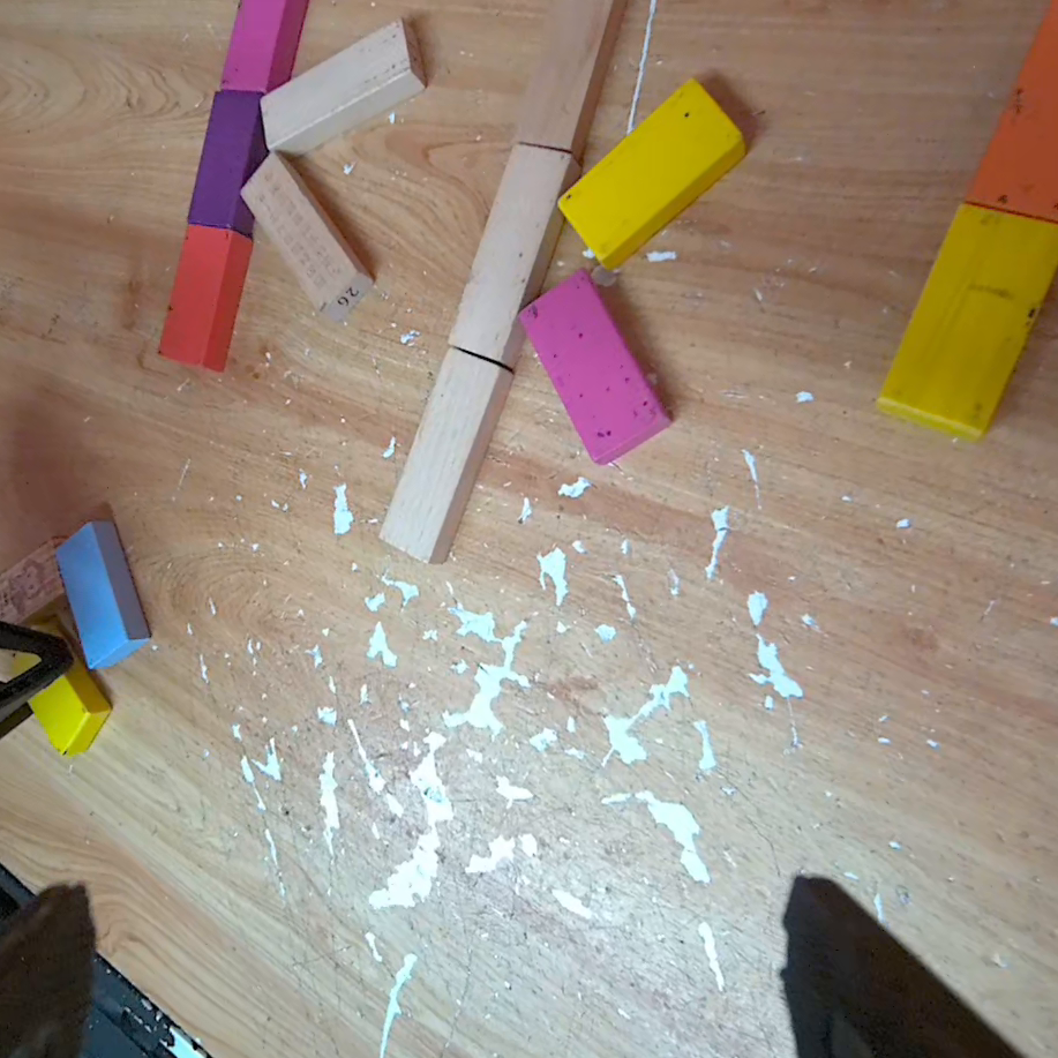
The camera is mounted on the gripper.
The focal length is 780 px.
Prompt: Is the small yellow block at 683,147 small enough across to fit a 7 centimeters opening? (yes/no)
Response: Yes

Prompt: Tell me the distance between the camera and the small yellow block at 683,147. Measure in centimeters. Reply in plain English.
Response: I'd estimate 26.7 centimeters.

